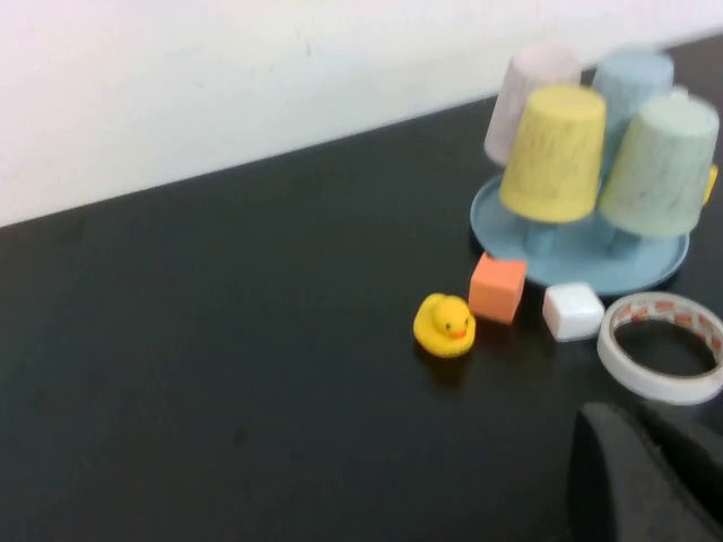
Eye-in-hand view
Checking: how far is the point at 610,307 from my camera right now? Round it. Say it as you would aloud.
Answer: fifty-three centimetres
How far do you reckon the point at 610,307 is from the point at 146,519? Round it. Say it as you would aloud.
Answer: thirty-six centimetres
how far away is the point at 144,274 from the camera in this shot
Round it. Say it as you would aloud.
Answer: sixty centimetres
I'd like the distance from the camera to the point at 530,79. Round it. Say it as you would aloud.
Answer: fifty-seven centimetres
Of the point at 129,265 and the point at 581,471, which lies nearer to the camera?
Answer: the point at 581,471
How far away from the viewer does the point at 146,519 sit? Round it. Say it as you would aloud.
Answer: forty-two centimetres
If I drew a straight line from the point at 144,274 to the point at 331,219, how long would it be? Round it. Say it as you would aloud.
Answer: eighteen centimetres
